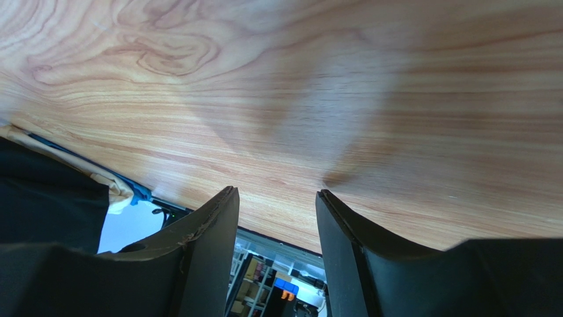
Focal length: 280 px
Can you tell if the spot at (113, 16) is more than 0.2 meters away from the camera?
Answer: no
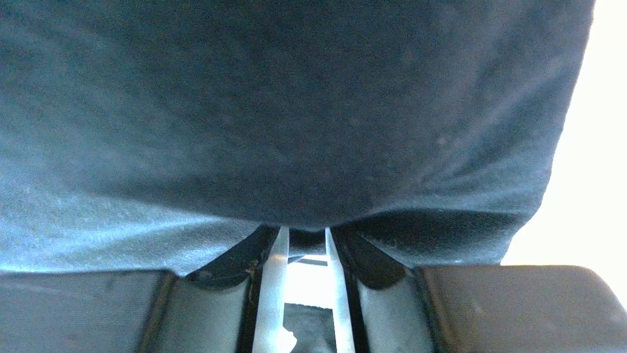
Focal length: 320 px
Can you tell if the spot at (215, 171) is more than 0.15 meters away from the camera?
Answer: no
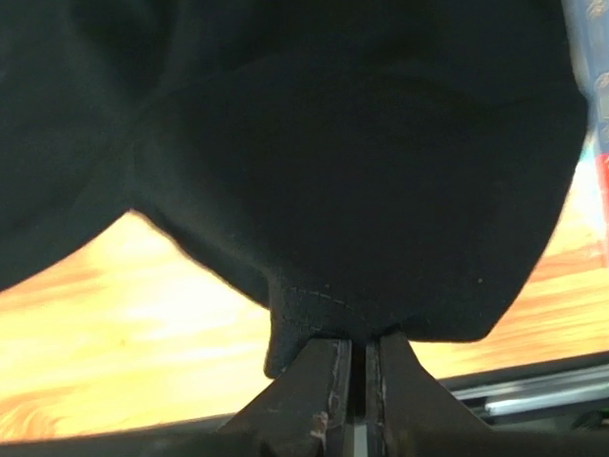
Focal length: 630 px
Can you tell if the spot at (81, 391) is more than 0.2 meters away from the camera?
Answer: yes
